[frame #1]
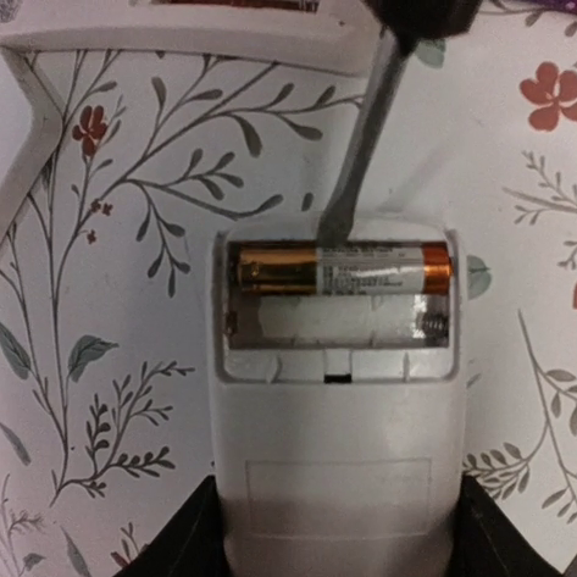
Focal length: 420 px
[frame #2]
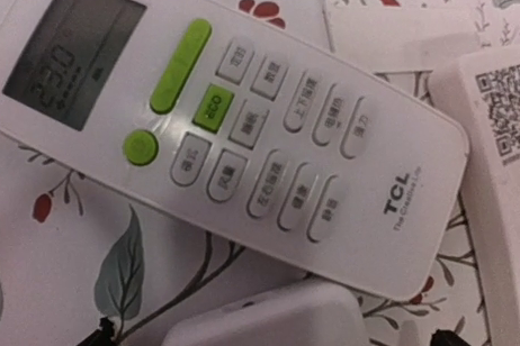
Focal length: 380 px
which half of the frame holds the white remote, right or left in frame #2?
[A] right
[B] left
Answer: [B]
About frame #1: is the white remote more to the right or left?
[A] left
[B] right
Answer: [A]
